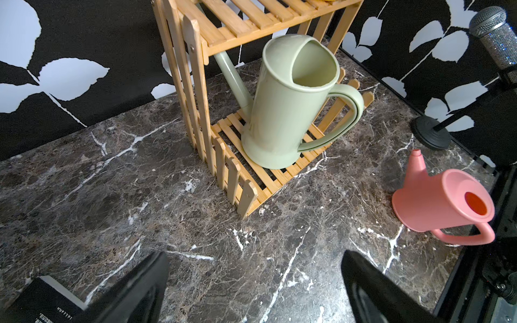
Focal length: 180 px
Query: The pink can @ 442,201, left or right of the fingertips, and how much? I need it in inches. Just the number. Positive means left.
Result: -13.5
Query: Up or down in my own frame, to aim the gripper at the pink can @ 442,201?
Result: down
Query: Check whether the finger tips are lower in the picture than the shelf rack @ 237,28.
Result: yes
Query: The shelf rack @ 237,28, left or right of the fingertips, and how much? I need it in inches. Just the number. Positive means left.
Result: 0.6
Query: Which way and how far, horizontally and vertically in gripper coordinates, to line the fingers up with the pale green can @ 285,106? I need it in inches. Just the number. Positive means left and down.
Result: -1.8, -1.1
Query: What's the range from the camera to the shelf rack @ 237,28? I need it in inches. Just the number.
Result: 7.2
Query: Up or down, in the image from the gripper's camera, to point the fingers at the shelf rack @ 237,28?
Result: up
